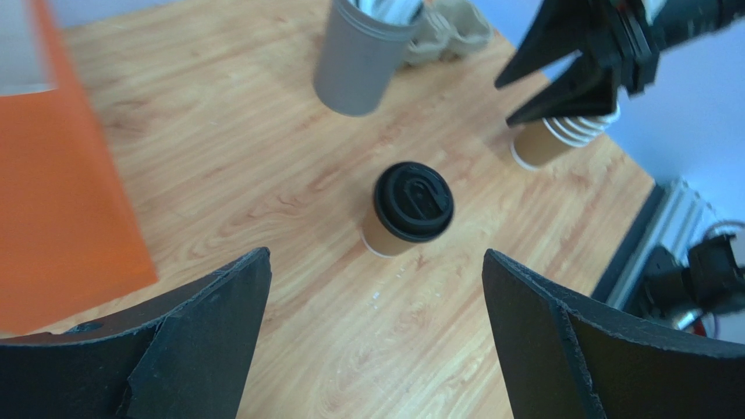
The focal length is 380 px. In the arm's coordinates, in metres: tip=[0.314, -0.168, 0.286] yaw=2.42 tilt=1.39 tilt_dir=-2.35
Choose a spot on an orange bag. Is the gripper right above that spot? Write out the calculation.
Orange bag: pixel (76, 263)
Going straight down, the gripper lands at: (299, 358)
Error right in the image ≈ -0.172 m
Error up in the image ≈ 0.040 m
Image right, in the arm's axes = (cos(yaw), sin(yaw)) = (cos(2.42), sin(2.42)) = (-0.751, 0.661)
Image up, in the arm's axes = (-sin(yaw), cos(yaw)) = (-0.661, -0.751)
Move = error right * image right + error up * image up = -0.172 * (-0.751, 0.661) + 0.040 * (-0.661, -0.751) = (0.103, -0.144) m
New position = tip + move = (0.314, -0.168) + (0.103, -0.144) = (0.417, -0.312) m
Distance to move = sqrt(0.103^2 + (-0.144)^2) = 0.177 m
Lined up (within 0.02 m)? 0.177 >= 0.02, so no
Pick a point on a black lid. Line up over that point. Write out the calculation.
Black lid: pixel (412, 196)
Going straight down, the gripper lands at: (299, 358)
Error right in the image ≈ 0.085 m
Error up in the image ≈ 0.143 m
Image right, in the arm's axes = (cos(yaw), sin(yaw)) = (cos(2.42), sin(2.42)) = (-0.751, 0.661)
Image up, in the arm's axes = (-sin(yaw), cos(yaw)) = (-0.661, -0.751)
Move = error right * image right + error up * image up = 0.085 * (-0.751, 0.661) + 0.143 * (-0.661, -0.751) = (-0.158, -0.051) m
New position = tip + move = (0.314, -0.168) + (-0.158, -0.051) = (0.156, -0.219) m
Distance to move = sqrt((-0.158)^2 + (-0.051)^2) = 0.166 m
Lined up before moving (within 0.02 m)? 0.166 >= 0.02, so no
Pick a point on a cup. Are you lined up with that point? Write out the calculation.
Cup: pixel (365, 42)
Going straight down, the gripper lands at: (299, 358)
Error right in the image ≈ 0.026 m
Error up in the image ≈ 0.325 m
Image right, in the arm's axes = (cos(yaw), sin(yaw)) = (cos(2.42), sin(2.42)) = (-0.751, 0.661)
Image up, in the arm's axes = (-sin(yaw), cos(yaw)) = (-0.661, -0.751)
Move = error right * image right + error up * image up = 0.026 * (-0.751, 0.661) + 0.325 * (-0.661, -0.751) = (-0.234, -0.227) m
New position = tip + move = (0.314, -0.168) + (-0.234, -0.227) = (0.080, -0.395) m
Distance to move = sqrt((-0.234)^2 + (-0.227)^2) = 0.326 m
Lined up (within 0.02 m)? 0.326 >= 0.02, so no
